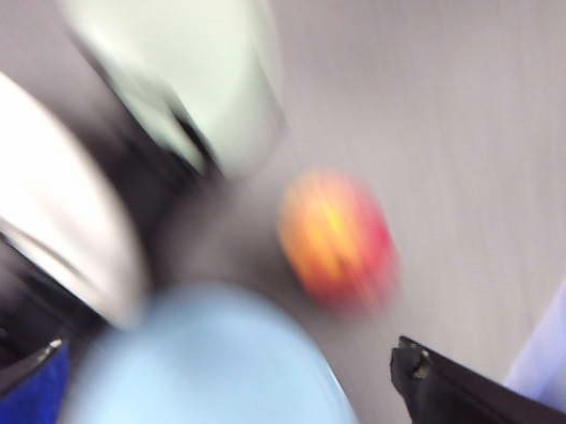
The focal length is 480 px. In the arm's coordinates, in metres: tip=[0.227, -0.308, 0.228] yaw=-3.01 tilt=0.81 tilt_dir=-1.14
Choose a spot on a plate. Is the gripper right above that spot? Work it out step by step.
Plate: pixel (215, 418)
Going straight down, the gripper lands at: (334, 423)
Offset right in the image ~ -0.085 m
Offset up in the image ~ 0.006 m
Image right, in the arm's axes = (cos(yaw), sin(yaw)) = (cos(-3.01), sin(-3.01)) = (-0.991, -0.131)
Image up, in the arm's axes = (-sin(yaw), cos(yaw)) = (0.131, -0.991)
Move = offset right * image right + offset up * image up = -0.085 * (-0.991, -0.131) + 0.006 * (0.131, -0.991) = (0.085, 0.005) m
New position = tip + move = (0.227, -0.308) + (0.085, 0.005) = (0.312, -0.303) m
Distance to move = sqrt(0.085**2 + 0.005**2) = 0.085 m
Lined up (within 0.02 m)? 0.085 >= 0.02, so no
